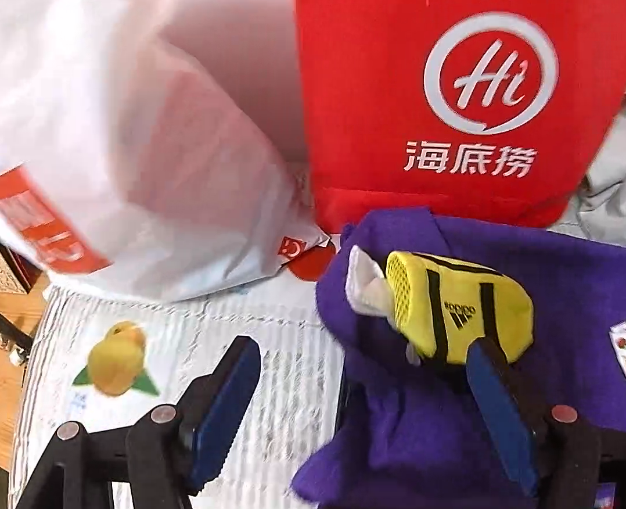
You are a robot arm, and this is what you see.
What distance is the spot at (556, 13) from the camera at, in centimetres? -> Maybe 12.8 cm.
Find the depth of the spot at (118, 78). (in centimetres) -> Roughly 11.8 cm.
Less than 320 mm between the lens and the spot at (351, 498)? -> Yes.
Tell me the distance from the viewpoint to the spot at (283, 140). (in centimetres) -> I'd estimate 33.0 cm.
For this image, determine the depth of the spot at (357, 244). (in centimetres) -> I'd say 25.3 cm.
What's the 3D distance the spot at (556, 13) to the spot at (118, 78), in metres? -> The distance is about 0.221 m.
